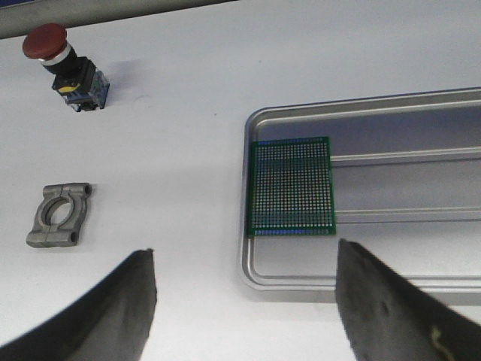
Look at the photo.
(1) For a 97 millimetres opening, is the circuit board narrow enough?
Solution: yes
(2) Is the push button nearer to the camera than the circuit board, or the other way round?
Solution: the circuit board
(3) How much is the distance from the push button located at (63, 63) to the grey metal block located at (60, 215) (millimeters)?
Solution: around 127 millimetres
